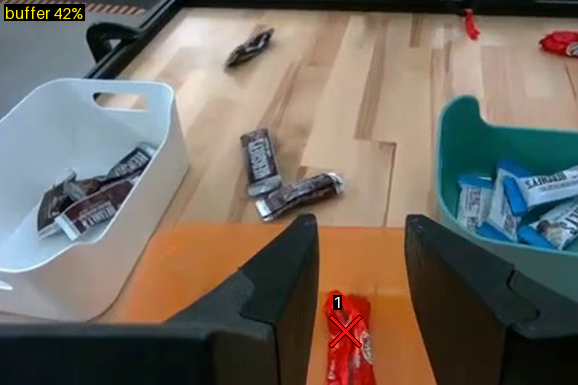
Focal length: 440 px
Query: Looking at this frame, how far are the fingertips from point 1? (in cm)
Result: 18.7
